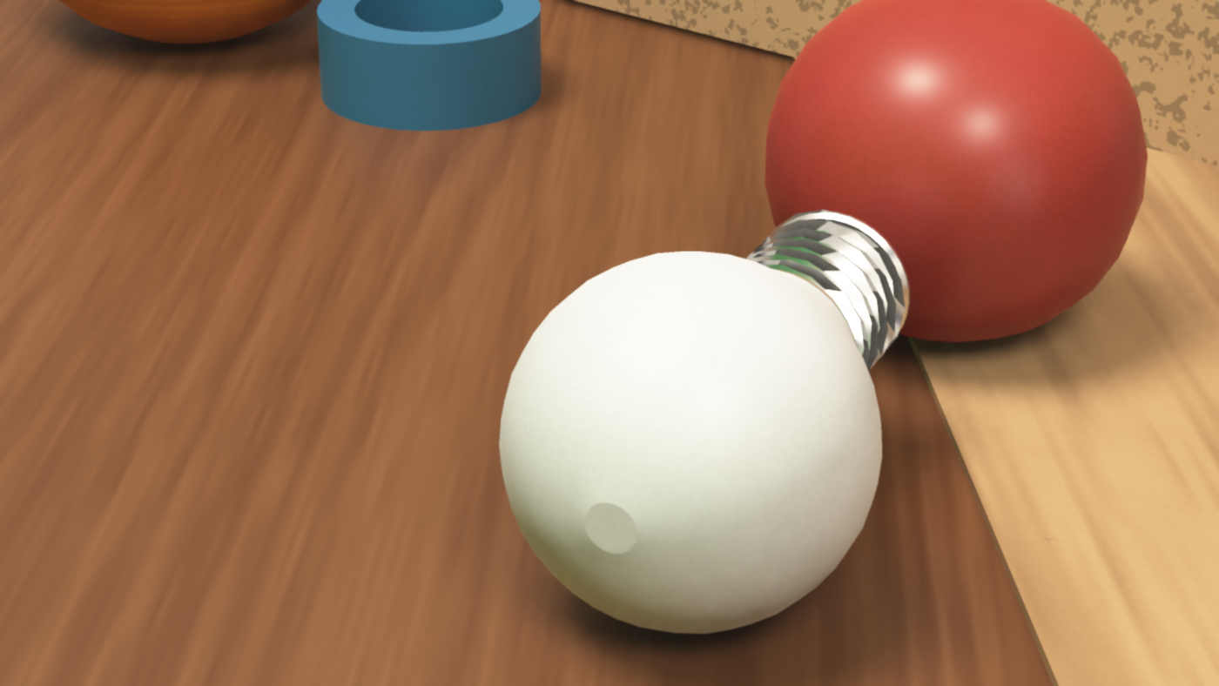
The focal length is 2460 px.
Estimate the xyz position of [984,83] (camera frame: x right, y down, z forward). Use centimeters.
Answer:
(5.9, -4.1, 38.8)

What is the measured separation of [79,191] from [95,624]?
0.161m

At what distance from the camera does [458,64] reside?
51.1 centimetres

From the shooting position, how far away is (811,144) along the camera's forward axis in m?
0.399

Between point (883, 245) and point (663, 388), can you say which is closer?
point (663, 388)

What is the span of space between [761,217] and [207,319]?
0.110 m

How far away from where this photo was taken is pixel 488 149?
1.663ft

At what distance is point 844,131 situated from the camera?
394 millimetres

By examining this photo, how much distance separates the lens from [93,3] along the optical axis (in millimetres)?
540

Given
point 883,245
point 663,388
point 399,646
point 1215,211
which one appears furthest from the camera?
point 1215,211

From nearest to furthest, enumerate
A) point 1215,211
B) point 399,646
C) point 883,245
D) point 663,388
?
point 663,388
point 399,646
point 883,245
point 1215,211

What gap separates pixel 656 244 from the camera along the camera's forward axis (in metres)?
0.463

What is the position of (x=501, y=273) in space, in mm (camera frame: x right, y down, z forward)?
(-20, -13, 451)

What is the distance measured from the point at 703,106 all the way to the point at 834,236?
163 mm

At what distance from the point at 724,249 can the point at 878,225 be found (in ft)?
0.236

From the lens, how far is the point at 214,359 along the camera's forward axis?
0.419m

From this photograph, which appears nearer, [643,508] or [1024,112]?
[643,508]

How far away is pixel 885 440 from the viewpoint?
394 mm

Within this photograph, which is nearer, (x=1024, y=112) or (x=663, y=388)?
(x=663, y=388)

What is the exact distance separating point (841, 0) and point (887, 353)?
0.141 m

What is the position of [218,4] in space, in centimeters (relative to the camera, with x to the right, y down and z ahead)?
(-8.5, -7.4, 53.7)

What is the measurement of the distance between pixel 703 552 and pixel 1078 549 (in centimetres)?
7.2

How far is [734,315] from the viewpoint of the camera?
31.9 cm
